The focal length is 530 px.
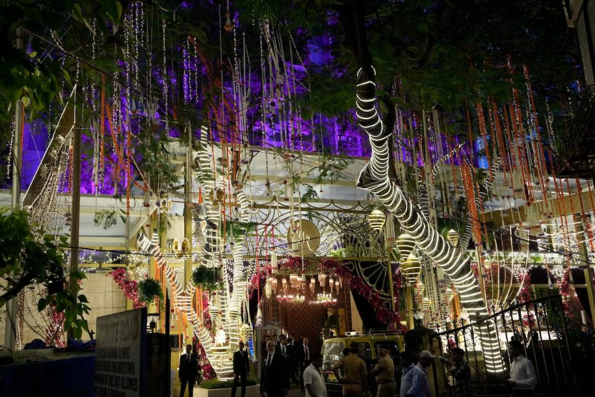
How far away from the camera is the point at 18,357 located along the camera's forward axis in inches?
131

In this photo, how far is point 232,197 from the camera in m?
13.4

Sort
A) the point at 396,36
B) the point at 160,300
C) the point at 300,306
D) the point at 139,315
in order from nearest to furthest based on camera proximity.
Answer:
the point at 139,315 < the point at 396,36 < the point at 160,300 < the point at 300,306

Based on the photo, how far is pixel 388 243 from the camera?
11344mm

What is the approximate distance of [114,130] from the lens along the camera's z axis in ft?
24.2

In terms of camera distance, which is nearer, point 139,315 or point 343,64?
point 139,315

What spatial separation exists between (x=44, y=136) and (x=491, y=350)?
9399 mm

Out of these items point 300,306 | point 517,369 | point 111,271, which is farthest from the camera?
point 300,306

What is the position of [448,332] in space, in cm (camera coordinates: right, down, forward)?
(203, 181, 720)

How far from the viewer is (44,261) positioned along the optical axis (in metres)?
2.96

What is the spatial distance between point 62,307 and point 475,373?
7.78 m

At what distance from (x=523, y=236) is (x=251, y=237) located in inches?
337

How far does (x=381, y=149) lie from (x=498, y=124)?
2.49m

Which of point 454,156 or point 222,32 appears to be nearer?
point 222,32

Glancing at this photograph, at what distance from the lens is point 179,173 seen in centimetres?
1247

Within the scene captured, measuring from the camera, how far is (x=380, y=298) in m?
18.1

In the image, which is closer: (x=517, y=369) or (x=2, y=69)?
(x=2, y=69)

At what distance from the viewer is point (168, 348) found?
199 centimetres

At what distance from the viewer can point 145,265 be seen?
1537 cm

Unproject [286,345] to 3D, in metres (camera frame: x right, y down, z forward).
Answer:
(-0.33, 4.23, 15.37)

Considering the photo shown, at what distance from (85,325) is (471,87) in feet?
21.9

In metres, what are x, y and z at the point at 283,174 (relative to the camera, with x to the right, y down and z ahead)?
(-0.34, -0.58, 13.10)

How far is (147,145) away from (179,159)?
3186 mm
